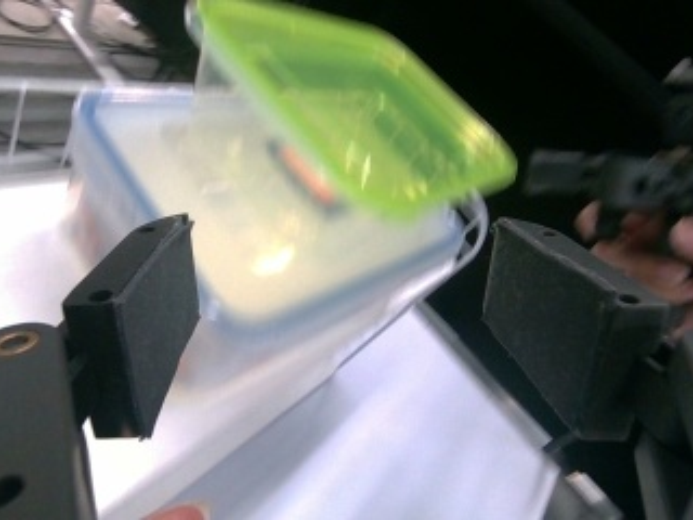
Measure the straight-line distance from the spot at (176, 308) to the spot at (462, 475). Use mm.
around 528mm
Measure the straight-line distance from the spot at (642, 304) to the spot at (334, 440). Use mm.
around 434mm
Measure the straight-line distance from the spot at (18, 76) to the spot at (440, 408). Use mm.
around 653mm
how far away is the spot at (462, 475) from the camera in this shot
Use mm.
around 539mm
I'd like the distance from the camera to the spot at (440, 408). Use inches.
around 23.3in
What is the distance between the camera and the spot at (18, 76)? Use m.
around 0.533m
